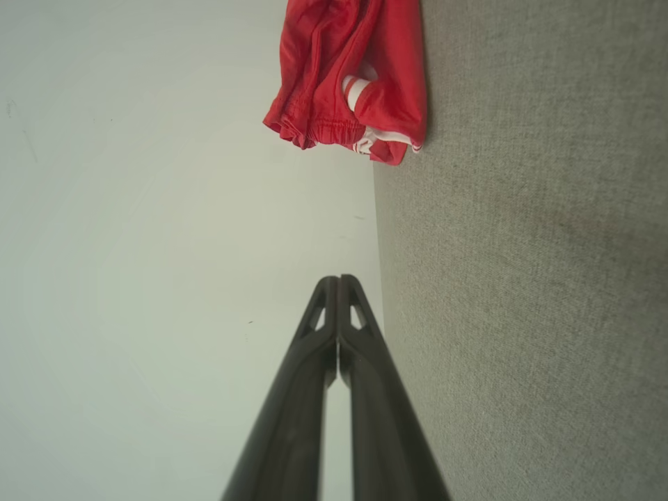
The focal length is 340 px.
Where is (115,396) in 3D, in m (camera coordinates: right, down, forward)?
(-0.426, 0.285, 0.679)

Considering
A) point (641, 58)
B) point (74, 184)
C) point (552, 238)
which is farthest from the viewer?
point (74, 184)

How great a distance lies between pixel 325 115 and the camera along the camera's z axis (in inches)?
8.25

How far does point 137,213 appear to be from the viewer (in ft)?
1.763

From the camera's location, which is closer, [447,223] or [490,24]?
[490,24]

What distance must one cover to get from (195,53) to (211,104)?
0.063 m

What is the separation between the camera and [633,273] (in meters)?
0.088

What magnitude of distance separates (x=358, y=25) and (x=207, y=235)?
0.451m

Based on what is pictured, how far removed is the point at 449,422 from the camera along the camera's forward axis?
22.8 centimetres

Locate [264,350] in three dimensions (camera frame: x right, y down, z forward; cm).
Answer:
(-13.7, 19.8, 68.9)

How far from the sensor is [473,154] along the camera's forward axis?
0.497ft

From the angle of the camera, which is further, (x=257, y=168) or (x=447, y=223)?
(x=257, y=168)

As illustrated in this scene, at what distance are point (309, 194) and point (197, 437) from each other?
21.74 inches

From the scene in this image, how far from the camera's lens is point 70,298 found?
1.926 feet

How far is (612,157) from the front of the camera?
88 mm

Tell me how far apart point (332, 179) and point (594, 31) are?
47.2cm

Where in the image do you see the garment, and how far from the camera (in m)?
[351, 69], 0.192 m

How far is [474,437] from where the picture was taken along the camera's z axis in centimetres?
19.4
